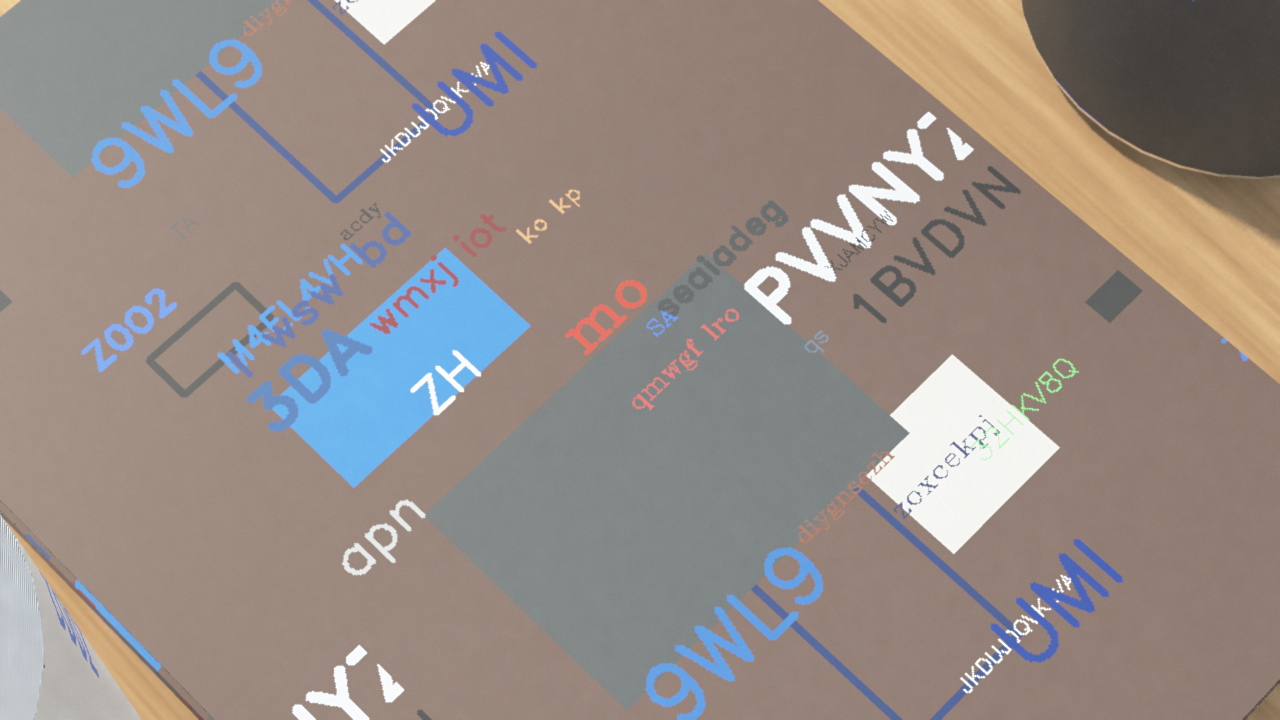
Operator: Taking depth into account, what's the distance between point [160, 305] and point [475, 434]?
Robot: 2.2 inches.
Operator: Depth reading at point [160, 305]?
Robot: 16.9 inches.
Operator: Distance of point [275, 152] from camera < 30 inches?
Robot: Yes.
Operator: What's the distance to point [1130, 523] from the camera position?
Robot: 16.2 inches.
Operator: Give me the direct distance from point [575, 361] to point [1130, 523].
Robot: 3.5 inches.
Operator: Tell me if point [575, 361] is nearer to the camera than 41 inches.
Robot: Yes.
